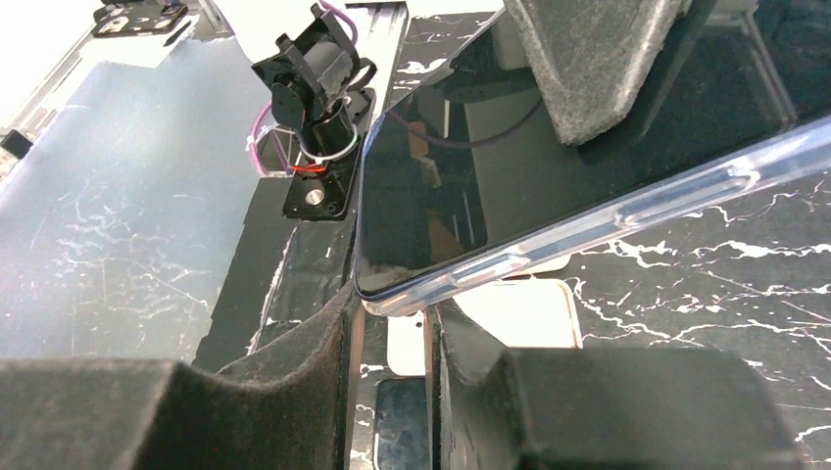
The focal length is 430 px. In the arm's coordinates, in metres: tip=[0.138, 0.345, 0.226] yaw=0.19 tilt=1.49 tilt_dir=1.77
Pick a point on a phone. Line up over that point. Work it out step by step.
Phone: at (489, 200)
Spot straight below the gripper: (393, 289)
Error right in the image ≈ 0.032 m
Error up in the image ≈ -0.008 m, after correcting for the viewing angle (in raw pixels, the point is above the landing spot)
Image right, in the arm's axes = (cos(yaw), sin(yaw)) = (cos(0.19), sin(0.19)) = (0.982, 0.189)
Image up, in the arm's axes = (-sin(yaw), cos(yaw)) = (-0.189, 0.982)
Move = error right × image right + error up × image up = 0.032 × (0.982, 0.189) + (-0.008) × (-0.189, 0.982) = (0.033, -0.002) m
Goal = tip + move = (0.138, 0.345) + (0.033, -0.002) = (0.171, 0.343) m
Distance to move = √(0.033² + (-0.002)²) = 0.033 m
Lined up before moving (within 0.02 m)? 0.033 ≥ 0.02, so no
